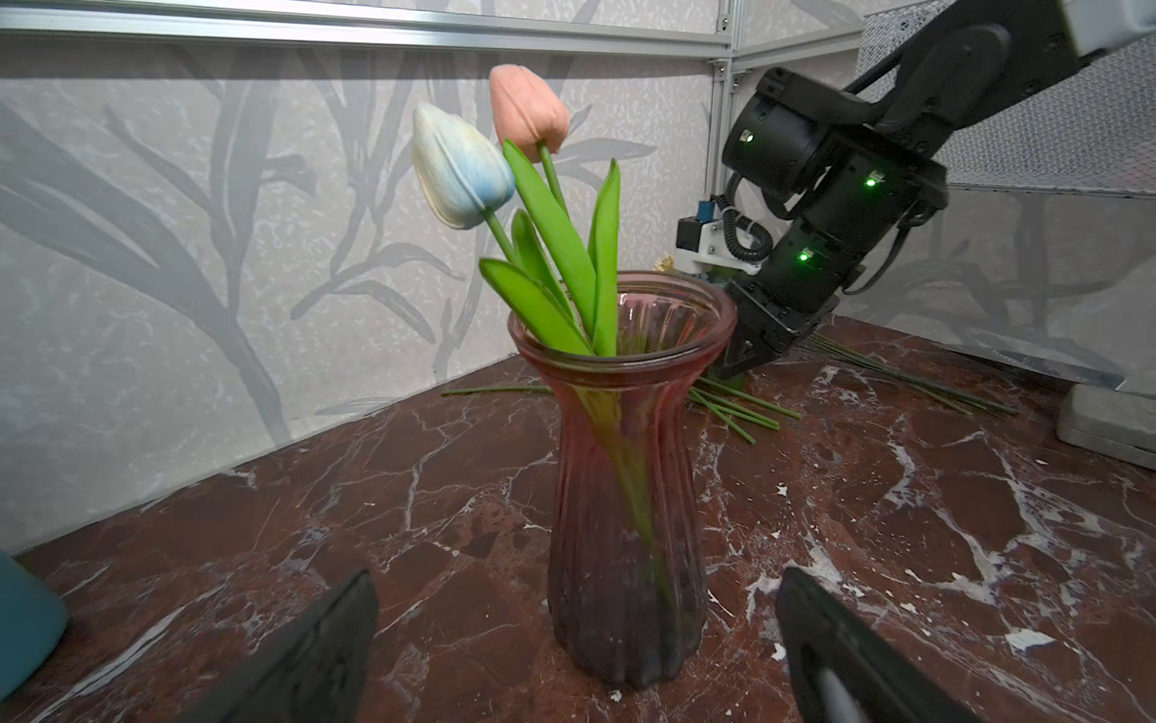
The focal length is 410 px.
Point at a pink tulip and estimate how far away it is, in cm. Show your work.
Position in the image: (528, 113)
Edges: (490, 88), (565, 139)
Size in pixels = sqrt((565 - 490)**2 + (139 - 88)**2) = 91 px
True size ~ 4.0 cm
Depth = focal length * true size / size in pixels = 410 * 4.0 / 91 = 18.0 cm
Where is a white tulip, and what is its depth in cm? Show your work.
Position in the image: (459, 169)
Edges: (419, 181), (490, 141)
Size in pixels = sqrt((490 - 419)**2 + (181 - 141)**2) = 81 px
True size ~ 3.1 cm
Depth = focal length * true size / size in pixels = 410 * 3.1 / 81 = 15.7 cm
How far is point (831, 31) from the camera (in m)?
0.594
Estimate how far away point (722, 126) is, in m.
0.773
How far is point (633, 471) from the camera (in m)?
0.184
